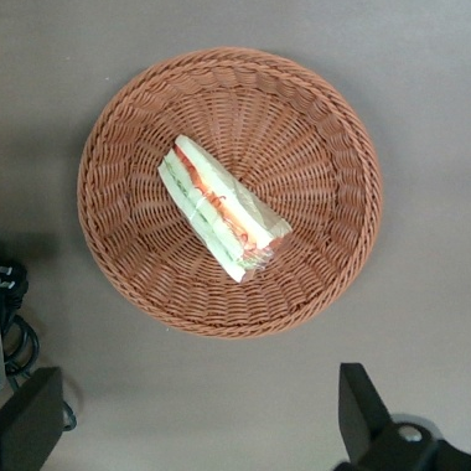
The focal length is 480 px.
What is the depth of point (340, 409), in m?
0.143
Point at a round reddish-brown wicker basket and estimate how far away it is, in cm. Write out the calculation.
Location: (268, 117)
Edge pixels: (78, 192), (381, 192)
Size in pixels = 381 - 78 = 303 px
Actual size: about 29.0 cm
Depth = focal length * actual size / size in pixels = 480 * 29.0 / 303 = 45.9 cm
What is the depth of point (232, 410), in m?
0.588
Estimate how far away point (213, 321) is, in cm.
50.3
